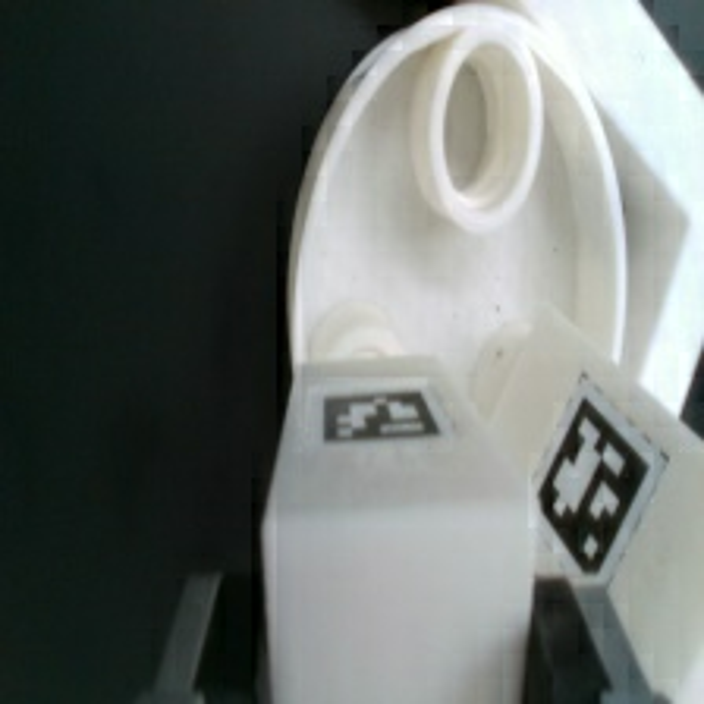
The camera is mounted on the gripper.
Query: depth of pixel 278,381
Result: About 0.165 m
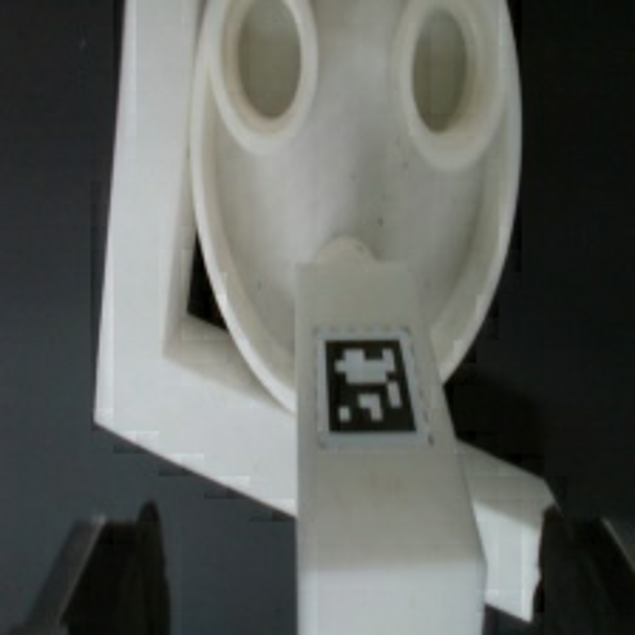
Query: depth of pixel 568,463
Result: About 0.189 m
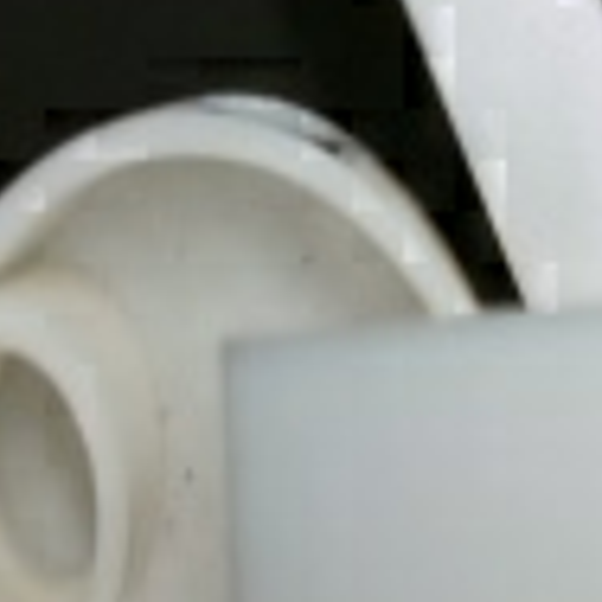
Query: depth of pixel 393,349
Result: About 0.080 m
